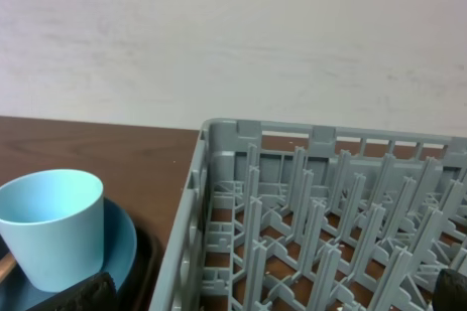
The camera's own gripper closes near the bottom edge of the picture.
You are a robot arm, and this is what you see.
From the fingertips, the distance to the plate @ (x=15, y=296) comes to 27.2cm.
The side of the gripper that the light-blue cup is on is the left.
The remaining forward travel before the fingers are even with the light-blue cup is 16.9cm.
